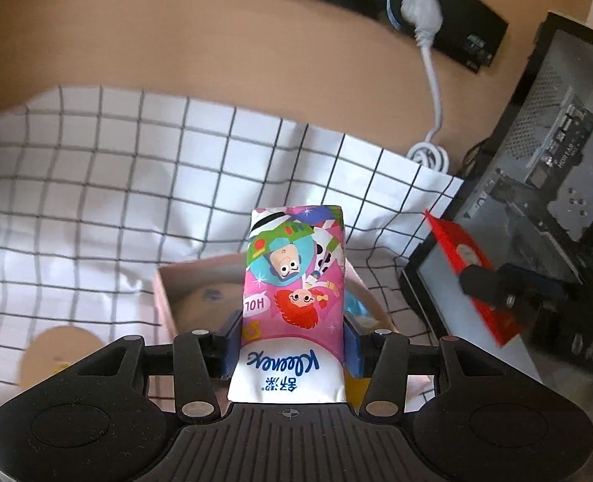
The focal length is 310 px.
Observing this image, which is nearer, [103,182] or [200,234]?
[103,182]

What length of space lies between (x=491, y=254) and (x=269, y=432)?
33.0 cm

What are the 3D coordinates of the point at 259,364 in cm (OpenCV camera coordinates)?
(-1.5, 5.0, 11.9)

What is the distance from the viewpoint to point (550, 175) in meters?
0.241

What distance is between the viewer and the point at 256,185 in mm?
316

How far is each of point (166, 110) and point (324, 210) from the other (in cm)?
20.4

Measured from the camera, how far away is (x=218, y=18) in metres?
0.218

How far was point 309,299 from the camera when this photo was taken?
13.2 centimetres

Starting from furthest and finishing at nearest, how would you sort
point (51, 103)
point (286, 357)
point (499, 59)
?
point (499, 59) → point (51, 103) → point (286, 357)

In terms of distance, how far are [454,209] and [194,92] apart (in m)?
0.321

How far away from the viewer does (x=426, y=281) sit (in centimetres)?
38.5

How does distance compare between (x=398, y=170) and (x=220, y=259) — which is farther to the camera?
(x=398, y=170)

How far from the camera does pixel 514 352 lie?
250 millimetres

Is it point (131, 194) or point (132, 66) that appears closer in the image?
point (132, 66)

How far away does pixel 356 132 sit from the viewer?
1.091ft

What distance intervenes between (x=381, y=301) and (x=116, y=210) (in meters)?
0.330

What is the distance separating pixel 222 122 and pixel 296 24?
0.393ft

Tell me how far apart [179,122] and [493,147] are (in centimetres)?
33.6

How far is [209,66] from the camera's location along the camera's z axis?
0.816 feet

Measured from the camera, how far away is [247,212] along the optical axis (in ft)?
1.076

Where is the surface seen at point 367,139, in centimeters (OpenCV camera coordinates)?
(8.2, -11.8, 34.3)

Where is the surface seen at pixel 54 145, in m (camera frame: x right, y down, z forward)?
(-0.253, -0.101, 0.240)

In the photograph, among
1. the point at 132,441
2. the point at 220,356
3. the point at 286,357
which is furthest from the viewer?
the point at 286,357
